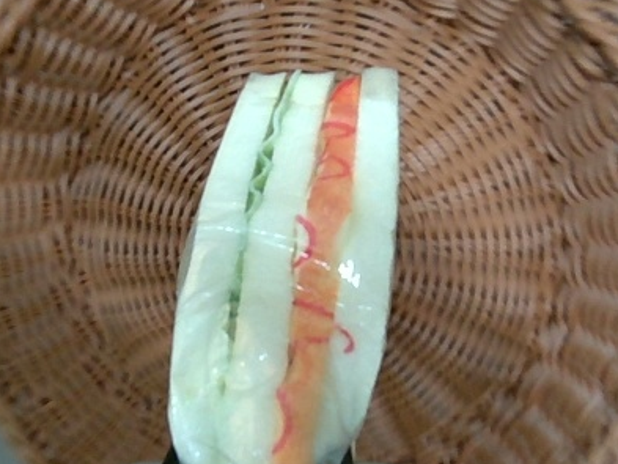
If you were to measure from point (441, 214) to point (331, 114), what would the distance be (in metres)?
0.103

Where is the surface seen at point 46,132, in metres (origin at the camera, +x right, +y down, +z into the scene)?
(-0.112, -0.042, 0.262)

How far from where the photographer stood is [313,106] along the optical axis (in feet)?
0.558

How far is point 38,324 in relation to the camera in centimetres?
27.4

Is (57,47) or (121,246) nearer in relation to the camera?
(57,47)

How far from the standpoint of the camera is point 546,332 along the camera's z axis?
0.838ft

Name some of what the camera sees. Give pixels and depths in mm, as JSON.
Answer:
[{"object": "reddish-brown wicker basket", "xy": [562, 263], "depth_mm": 251}, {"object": "sandwich", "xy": [285, 329], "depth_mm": 139}]

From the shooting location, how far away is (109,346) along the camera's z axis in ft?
0.952

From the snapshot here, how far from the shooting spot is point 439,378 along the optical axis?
26.8 cm

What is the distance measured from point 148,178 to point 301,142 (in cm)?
12.8

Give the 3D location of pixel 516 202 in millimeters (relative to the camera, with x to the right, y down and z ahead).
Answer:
(85, -12, 249)

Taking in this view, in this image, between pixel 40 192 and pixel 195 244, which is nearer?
pixel 195 244

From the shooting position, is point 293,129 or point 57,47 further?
point 57,47

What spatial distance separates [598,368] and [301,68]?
16.6cm

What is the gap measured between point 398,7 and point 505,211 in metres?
0.094

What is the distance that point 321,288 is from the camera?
0.144 metres

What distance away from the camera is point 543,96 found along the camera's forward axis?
23.5 centimetres

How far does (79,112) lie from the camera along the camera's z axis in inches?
10.47
